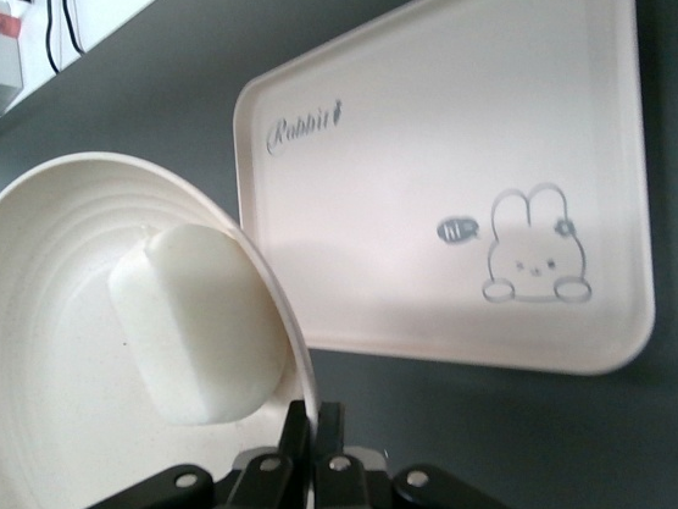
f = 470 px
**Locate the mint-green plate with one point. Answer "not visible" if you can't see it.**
not visible

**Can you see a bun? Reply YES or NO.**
YES

